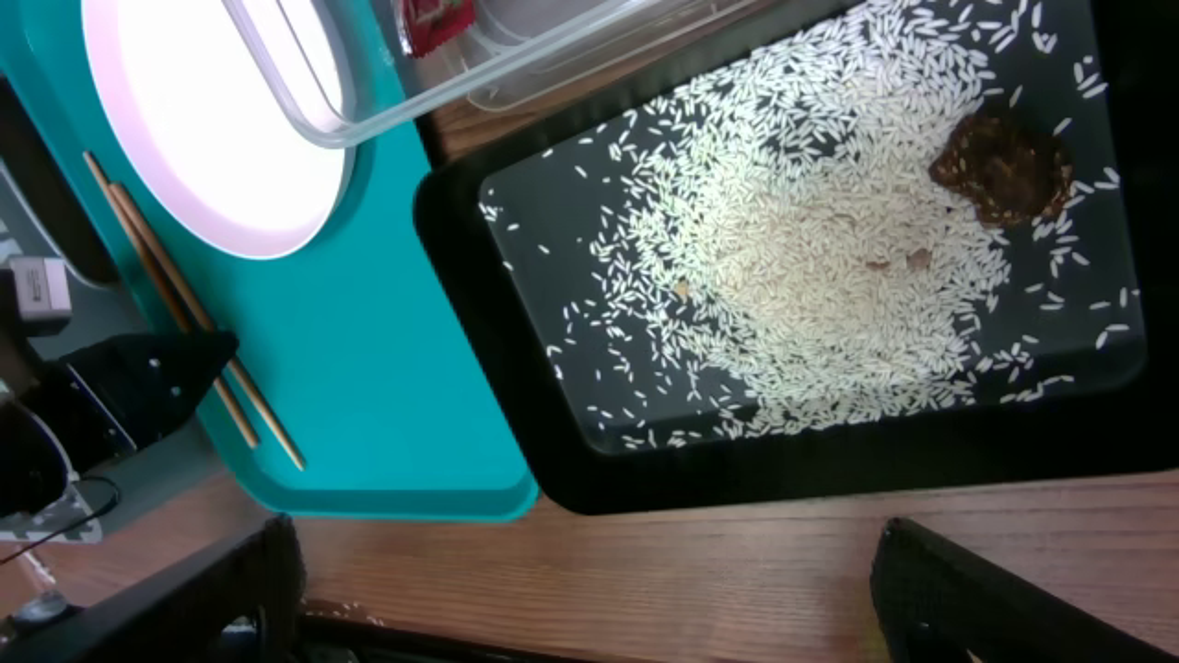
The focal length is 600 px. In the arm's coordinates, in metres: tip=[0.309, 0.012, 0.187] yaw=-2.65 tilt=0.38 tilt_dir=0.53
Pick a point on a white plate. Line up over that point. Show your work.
White plate: at (234, 174)
Where the gripper would land: (755, 233)
Gap right in the picture ≈ -0.306 m
Gap up in the picture ≈ 0.002 m
Picture right, in the arm's axes = (cos(yaw), sin(yaw)) = (cos(-2.65), sin(-2.65)) = (-0.882, -0.472)
Picture up, in the arm's axes = (-sin(yaw), cos(yaw)) = (0.472, -0.882)
Move = gap right · picture right + gap up · picture up = -0.306 · (-0.882, -0.472) + 0.002 · (0.472, -0.882) = (0.271, 0.143) m
Target = tip + move = (0.309, 0.012) + (0.271, 0.143) = (0.580, 0.155) m
Distance to move = √(0.271² + 0.143²) = 0.306 m
Lined up already (within 0.02 m)? 0.306 ≥ 0.02, so no
